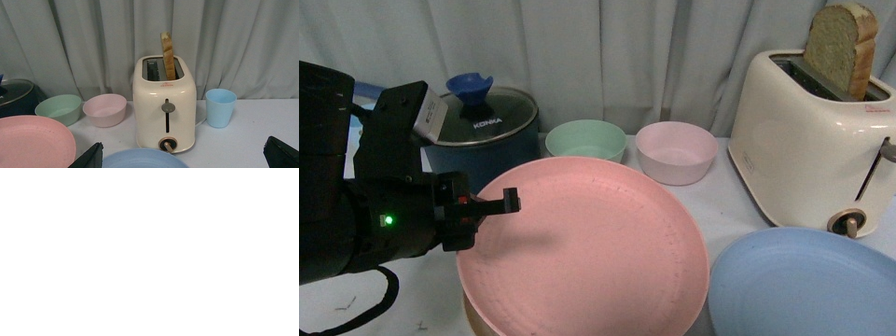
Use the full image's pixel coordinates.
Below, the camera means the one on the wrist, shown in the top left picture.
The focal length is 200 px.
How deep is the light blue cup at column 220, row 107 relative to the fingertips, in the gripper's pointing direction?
12.8in
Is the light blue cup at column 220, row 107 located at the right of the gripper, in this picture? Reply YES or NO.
YES
